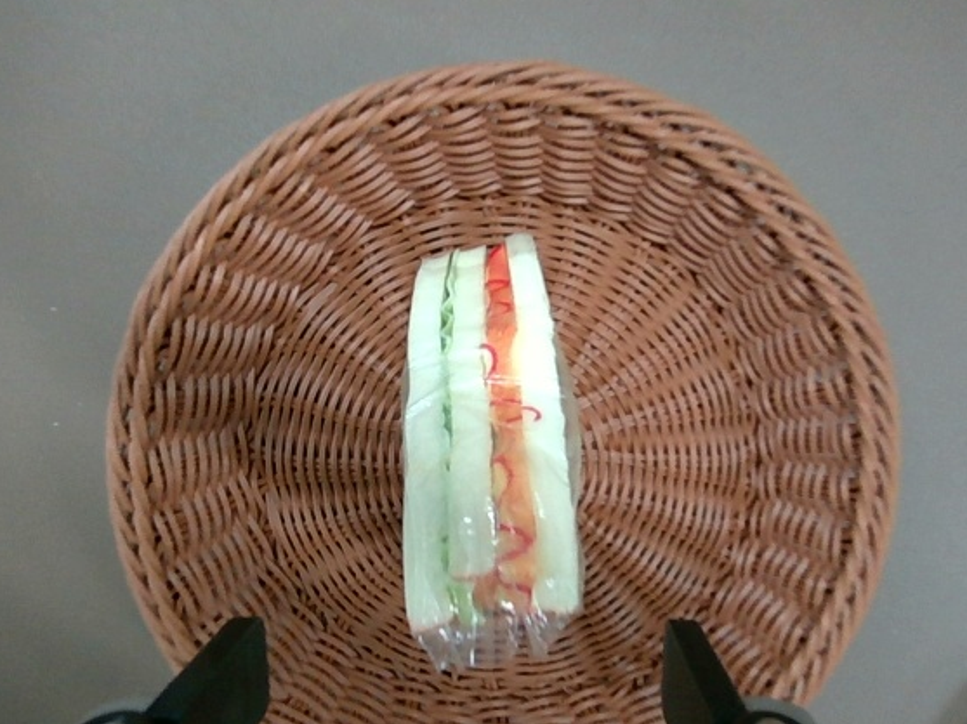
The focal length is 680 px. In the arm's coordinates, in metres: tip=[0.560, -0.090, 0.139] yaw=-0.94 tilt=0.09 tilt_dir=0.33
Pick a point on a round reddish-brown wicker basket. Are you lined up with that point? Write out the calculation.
Round reddish-brown wicker basket: pixel (742, 334)
Spot straight below the gripper: (472, 606)
Error right in the picture: about 0.111 m
Error up in the picture: about 0.074 m
Picture right, in the arm's axes = (cos(yaw), sin(yaw)) = (cos(-0.94), sin(-0.94)) = (0.590, -0.808)
Picture up, in the arm's axes = (-sin(yaw), cos(yaw)) = (0.808, 0.590)
Move = error right * picture right + error up * picture up = 0.111 * (0.590, -0.808) + 0.074 * (0.808, 0.590) = (0.125, -0.046) m
Goal = tip + move = (0.560, -0.090) + (0.125, -0.046) = (0.685, -0.136) m
Length of the move = sqrt(0.125^2 + (-0.046)^2) = 0.133 m
Lined up (within 0.02 m)? 0.133 >= 0.02, so no
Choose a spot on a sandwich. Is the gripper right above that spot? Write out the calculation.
Sandwich: pixel (490, 450)
Spot straight below the gripper: (472, 606)
Error right in the picture: about 0.005 m
Error up in the picture: about 0.039 m
Picture right, in the arm's axes = (cos(yaw), sin(yaw)) = (cos(-0.94), sin(-0.94)) = (0.590, -0.808)
Picture up, in the arm's axes = (-sin(yaw), cos(yaw)) = (0.808, 0.590)
Move = error right * picture right + error up * picture up = 0.005 * (0.590, -0.808) + 0.039 * (0.808, 0.590) = (0.034, 0.019) m
Goal = tip + move = (0.560, -0.090) + (0.034, 0.019) = (0.594, -0.071) m
Length of the move = sqrt(0.034^2 + 0.019^2) = 0.039 m
Lined up (within 0.02 m)? 0.039 >= 0.02, so no
